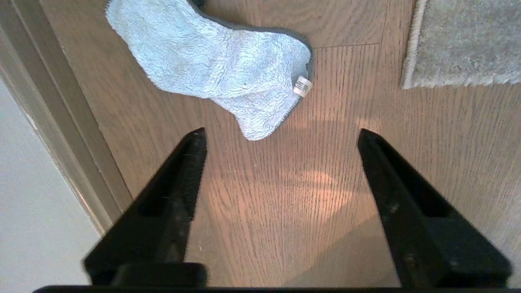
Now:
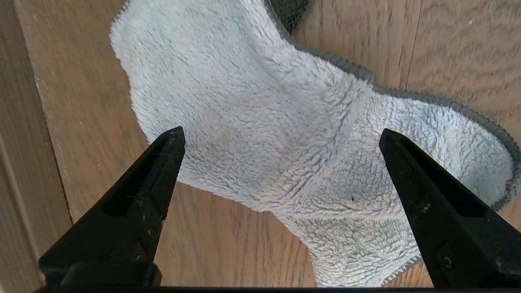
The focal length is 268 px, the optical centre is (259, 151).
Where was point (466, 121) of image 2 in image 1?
[293, 39]
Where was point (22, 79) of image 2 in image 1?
[55, 48]
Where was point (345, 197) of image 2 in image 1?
[242, 84]
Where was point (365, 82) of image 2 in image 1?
[232, 29]
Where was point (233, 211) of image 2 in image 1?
[195, 107]
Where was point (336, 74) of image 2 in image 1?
[220, 28]
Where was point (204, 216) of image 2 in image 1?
[180, 113]
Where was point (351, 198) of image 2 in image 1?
[244, 83]
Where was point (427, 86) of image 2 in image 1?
[274, 24]
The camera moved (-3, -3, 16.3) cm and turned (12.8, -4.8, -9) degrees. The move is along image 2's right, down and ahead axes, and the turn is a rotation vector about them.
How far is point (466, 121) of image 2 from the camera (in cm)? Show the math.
Match in image 1: (293, 39)
Lens distortion: small
With the camera's turn undone = (293, 39) rotated by (-12.8, 4.8, 9) degrees = (325, 111)
Shift in x = 325 - 466 = -141 px
Pixels from centre = 325 - 259 = 66 px
Depth = (focal length × move right - pixels from centre × move ahead) / shift = (268 × (-3) - 66 × 16.3) / (-141) = (-804 - 1075.8) / (-141) = -1879.8 / (-141) = 13.3 cm
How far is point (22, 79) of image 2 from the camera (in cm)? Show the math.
Match in image 1: (55, 48)
Lens distortion: small
With the camera's turn undone = (55, 48) rotated by (-12.8, 4.8, 9) degrees = (112, 91)
Shift in x = 112 - 22 = 90 px
Pixels from centre = 112 - 259 = -147 px
Depth = (focal length × move right - pixels from centre × move ahead) / shift = (268 × (-3) - (-147) × 16.3) / 90 = (-804 - (-2396.1)) / 90 = 1592.1 / 90 = 17.7 cm
